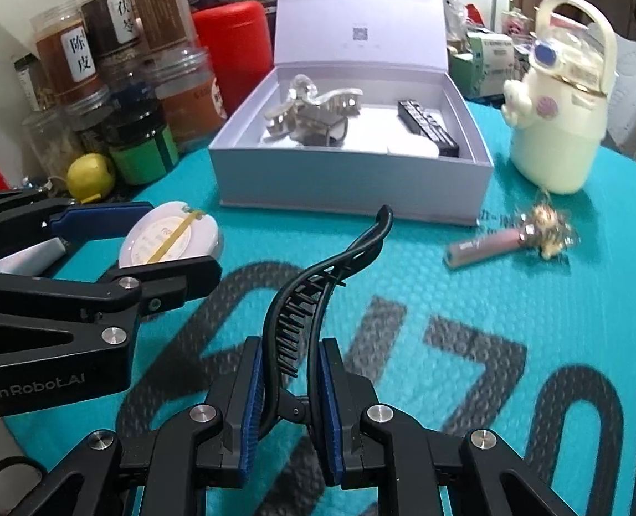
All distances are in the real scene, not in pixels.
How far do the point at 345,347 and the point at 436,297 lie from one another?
0.07 metres

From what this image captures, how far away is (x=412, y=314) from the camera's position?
8.12 inches

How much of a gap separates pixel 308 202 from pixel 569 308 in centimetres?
22.1

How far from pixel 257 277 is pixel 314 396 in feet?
0.47

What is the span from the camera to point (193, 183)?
315 mm

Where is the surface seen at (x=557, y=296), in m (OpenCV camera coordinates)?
(0.178, 0.028, 0.206)

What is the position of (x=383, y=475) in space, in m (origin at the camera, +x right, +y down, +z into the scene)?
(0.015, 0.047, 0.063)

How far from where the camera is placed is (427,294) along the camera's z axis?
216 mm

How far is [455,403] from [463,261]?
0.332 feet

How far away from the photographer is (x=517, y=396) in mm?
163

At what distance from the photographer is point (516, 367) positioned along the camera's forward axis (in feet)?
0.57

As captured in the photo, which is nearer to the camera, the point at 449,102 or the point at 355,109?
the point at 449,102

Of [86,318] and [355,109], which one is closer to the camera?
[86,318]

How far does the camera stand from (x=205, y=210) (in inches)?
11.27

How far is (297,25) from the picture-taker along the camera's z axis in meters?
0.37

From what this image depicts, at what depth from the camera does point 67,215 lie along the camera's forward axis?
0.424 feet

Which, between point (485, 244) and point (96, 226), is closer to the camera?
point (96, 226)

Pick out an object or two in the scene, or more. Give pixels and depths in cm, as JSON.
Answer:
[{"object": "black hair clip", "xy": [326, 284], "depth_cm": 13.5}]
